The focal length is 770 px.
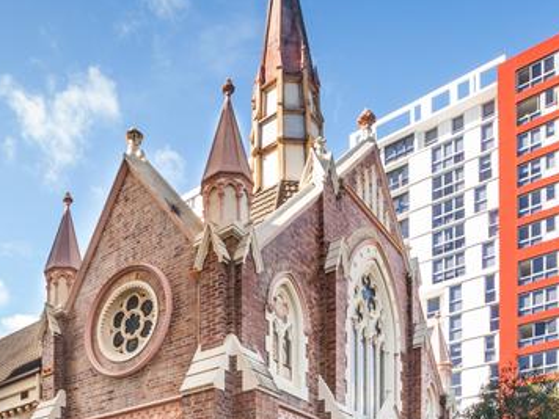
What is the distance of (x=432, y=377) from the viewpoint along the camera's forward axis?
86.8 feet

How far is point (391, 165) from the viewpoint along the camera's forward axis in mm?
74806

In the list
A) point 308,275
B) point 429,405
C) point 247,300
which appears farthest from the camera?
point 429,405

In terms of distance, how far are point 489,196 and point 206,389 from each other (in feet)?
178

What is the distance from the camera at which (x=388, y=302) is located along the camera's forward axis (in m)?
23.0

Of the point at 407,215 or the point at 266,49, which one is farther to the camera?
the point at 407,215

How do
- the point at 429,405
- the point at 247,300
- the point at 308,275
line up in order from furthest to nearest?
the point at 429,405, the point at 308,275, the point at 247,300

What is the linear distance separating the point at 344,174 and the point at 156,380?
8301 millimetres

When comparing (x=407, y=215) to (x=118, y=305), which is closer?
(x=118, y=305)

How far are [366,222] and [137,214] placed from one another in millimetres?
7199

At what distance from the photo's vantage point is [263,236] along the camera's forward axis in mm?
17120

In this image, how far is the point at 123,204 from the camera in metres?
19.0

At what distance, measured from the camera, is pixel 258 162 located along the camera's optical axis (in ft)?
83.3

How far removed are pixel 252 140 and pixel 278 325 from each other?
992 centimetres

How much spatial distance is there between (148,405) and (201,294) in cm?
288

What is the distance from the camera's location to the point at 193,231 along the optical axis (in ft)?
56.3

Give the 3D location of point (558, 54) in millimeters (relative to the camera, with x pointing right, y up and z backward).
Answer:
(19754, 10983, -57922)

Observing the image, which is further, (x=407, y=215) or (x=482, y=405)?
(x=407, y=215)

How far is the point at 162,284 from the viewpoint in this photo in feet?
56.5

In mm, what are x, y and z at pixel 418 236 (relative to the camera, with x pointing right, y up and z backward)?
(12436, -2477, -70709)

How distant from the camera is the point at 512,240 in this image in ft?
188

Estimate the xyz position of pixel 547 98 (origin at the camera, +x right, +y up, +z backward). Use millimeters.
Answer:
(19134, 7915, -58075)

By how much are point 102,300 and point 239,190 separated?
478cm
